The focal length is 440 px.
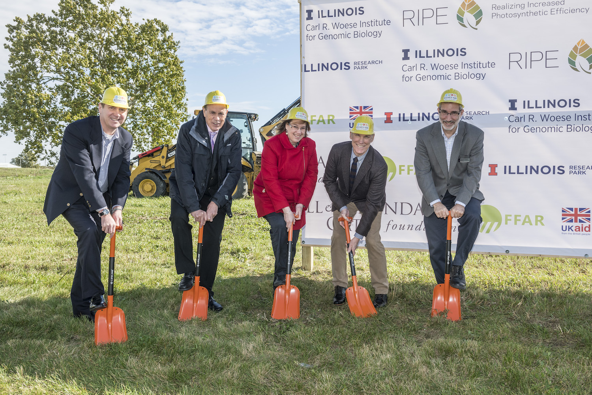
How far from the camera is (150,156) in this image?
13.6 m

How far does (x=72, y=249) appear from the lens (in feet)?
21.7

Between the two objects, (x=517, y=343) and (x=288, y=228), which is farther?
(x=288, y=228)

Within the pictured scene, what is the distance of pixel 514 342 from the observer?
3311 millimetres

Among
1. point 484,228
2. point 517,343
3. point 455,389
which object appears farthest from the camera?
point 484,228

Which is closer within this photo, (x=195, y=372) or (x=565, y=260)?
(x=195, y=372)

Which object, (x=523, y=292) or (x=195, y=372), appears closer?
(x=195, y=372)

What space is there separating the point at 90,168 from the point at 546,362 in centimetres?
376

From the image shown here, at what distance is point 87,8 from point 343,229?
25071 mm

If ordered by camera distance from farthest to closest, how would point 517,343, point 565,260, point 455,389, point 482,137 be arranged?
point 565,260 → point 482,137 → point 517,343 → point 455,389

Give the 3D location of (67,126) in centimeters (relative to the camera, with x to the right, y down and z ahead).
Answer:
(-187, -58, 360)

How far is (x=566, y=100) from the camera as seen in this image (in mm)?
4656

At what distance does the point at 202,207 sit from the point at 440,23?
3.27 m

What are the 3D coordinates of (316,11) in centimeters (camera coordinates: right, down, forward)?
(24, -219, 517)

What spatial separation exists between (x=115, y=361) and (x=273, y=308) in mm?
1420

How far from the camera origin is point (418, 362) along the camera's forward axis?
9.80ft

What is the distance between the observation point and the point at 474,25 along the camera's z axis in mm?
4773

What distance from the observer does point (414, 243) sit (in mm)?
5137

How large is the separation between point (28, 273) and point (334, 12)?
4813 millimetres

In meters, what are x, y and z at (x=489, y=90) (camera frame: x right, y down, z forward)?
(2.12, -1.17, 4.80)

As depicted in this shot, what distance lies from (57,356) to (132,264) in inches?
106

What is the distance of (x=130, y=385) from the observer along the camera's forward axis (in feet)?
8.89

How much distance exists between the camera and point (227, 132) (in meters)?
4.18
